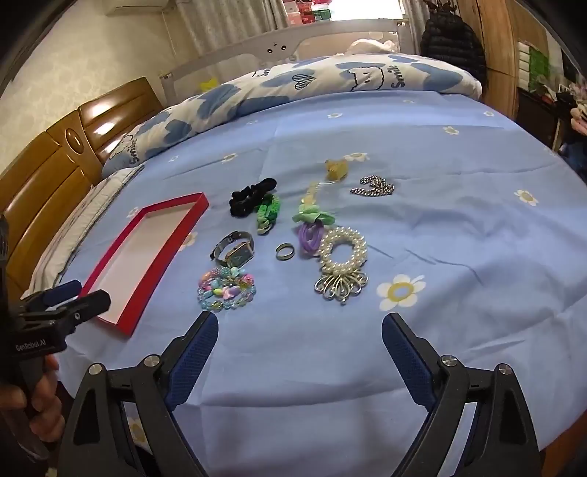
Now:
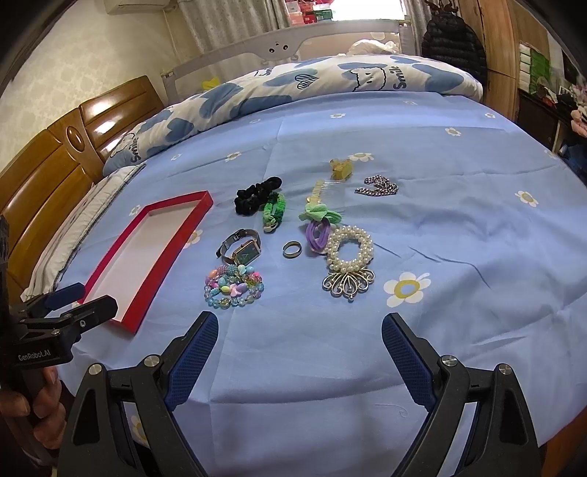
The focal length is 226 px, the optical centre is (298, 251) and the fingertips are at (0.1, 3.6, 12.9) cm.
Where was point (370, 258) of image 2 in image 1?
[363, 261]
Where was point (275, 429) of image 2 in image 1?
[272, 431]
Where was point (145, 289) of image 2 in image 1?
[140, 291]
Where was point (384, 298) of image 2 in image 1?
[377, 301]
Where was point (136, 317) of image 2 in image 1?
[131, 320]
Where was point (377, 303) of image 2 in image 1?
[370, 306]
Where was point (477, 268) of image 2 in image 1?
[473, 269]
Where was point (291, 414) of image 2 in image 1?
[288, 417]
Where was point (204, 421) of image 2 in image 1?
[197, 424]
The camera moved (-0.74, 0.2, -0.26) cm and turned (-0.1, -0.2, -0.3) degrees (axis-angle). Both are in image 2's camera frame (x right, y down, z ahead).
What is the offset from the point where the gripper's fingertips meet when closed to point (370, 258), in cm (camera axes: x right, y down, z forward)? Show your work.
In image 1: (363, 261)
Lens distortion: small
Without the rotation = (363, 261) rotated by (0.1, 0.2, 0.3) degrees = (364, 261)
Parallax in x = 364 - 370 = -6 px, too small to triangulate
Depth by eye ≈ 23.1 cm
Right of the camera ≈ 7.6 cm
Down from the camera ≈ 0.8 cm
From the fingertips = (right, down, depth) - fingertips = (7.6, 0.8, 23.1) - (0.1, 3.6, 12.9) = (7.5, -2.8, 10.2) cm
Between the fingers? no
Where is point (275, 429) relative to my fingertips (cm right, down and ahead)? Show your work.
In image 1: (272, 431)
Lens distortion: too large to triangulate
Depth by eye ≈ 13.6 cm
Right of the camera ≈ -1.8 cm
Down from the camera ≈ 13.9 cm
From the fingertips = (right, down, depth) - fingertips = (-1.8, 13.9, 13.6) - (0.1, 3.6, 12.9) = (-1.9, 10.3, 0.7) cm
Between the fingers? no
